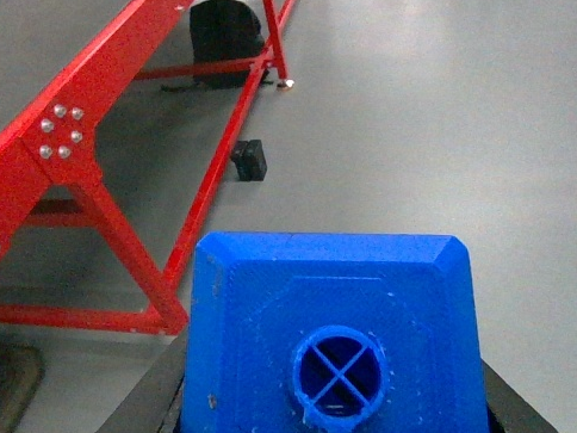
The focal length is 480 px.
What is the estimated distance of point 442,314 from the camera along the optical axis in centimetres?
6.8

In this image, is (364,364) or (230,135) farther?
(230,135)

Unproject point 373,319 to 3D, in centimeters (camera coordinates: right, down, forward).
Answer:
(1.2, 1.4, 6.8)

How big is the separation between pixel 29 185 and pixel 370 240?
2.437 ft

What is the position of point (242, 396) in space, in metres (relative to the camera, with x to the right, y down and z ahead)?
(-0.006, 0.025, 0.066)

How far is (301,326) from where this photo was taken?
68 millimetres

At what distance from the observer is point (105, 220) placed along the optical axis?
890mm

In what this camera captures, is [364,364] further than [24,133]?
No

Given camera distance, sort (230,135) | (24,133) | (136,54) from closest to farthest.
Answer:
(24,133) < (136,54) < (230,135)

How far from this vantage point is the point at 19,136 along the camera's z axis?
0.69 metres

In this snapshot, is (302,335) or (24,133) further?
(24,133)

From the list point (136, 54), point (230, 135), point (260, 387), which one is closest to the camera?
point (260, 387)

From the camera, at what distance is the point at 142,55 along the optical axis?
1.00m

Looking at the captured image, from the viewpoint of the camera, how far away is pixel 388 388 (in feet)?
0.21

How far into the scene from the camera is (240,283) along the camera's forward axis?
2.69 inches

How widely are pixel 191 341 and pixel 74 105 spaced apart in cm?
83.1

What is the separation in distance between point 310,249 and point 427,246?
1.8 cm

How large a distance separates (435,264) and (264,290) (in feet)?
0.08

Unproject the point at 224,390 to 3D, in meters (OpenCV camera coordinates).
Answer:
(-0.009, 0.024, 0.066)

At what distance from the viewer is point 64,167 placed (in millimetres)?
773

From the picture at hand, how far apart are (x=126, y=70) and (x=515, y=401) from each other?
1.00m

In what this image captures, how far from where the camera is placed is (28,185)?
69.9 cm

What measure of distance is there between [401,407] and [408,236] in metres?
0.03
